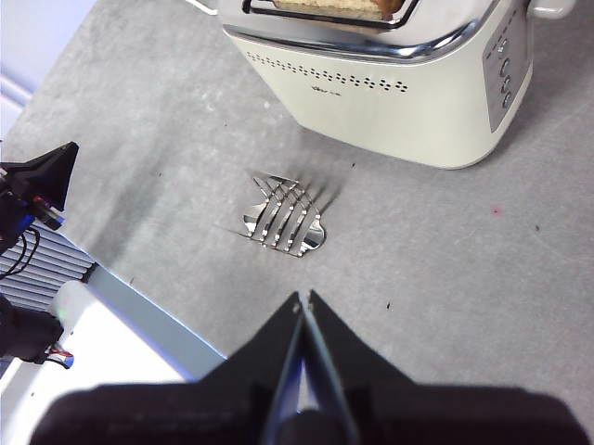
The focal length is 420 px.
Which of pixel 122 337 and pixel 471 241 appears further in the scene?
pixel 122 337

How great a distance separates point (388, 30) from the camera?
0.285 metres

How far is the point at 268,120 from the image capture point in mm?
560

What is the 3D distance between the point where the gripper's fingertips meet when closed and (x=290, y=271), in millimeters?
340

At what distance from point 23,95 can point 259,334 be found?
4.831 ft

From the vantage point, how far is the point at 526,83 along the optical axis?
0.389 metres

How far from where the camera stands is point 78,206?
0.668m

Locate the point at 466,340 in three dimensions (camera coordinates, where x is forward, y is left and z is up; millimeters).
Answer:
(362, -139, -103)

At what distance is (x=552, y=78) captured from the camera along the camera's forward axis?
1.352 ft

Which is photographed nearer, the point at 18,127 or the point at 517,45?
the point at 517,45

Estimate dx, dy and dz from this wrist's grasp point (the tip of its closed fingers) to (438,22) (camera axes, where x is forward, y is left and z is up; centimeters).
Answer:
(14.5, -8.5, 15.7)

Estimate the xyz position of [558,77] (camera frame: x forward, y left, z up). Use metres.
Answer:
(0.410, -0.248, 0.141)

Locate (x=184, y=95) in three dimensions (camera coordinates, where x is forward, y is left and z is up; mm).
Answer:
(656, 188, 196)

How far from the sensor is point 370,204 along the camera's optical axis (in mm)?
449

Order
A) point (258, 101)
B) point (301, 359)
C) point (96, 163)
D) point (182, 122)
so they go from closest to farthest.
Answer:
point (301, 359)
point (258, 101)
point (182, 122)
point (96, 163)

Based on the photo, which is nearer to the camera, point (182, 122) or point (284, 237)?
point (284, 237)

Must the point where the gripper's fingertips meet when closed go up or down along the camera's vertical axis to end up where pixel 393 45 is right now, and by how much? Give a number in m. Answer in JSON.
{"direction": "up", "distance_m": 0.146}

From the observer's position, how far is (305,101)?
0.416m

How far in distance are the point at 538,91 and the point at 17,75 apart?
135.7cm

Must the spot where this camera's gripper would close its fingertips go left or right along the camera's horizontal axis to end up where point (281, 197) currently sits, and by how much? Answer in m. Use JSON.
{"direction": "left", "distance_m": 0.028}

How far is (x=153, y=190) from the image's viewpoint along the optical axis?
1.991ft

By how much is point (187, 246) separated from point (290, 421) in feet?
1.592

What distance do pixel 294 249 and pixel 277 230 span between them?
0.115 feet

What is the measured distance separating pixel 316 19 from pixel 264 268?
0.877 feet

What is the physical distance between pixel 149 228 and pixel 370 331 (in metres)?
0.345

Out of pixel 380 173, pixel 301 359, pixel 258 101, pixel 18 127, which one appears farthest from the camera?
pixel 18 127

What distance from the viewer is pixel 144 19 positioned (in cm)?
79.2
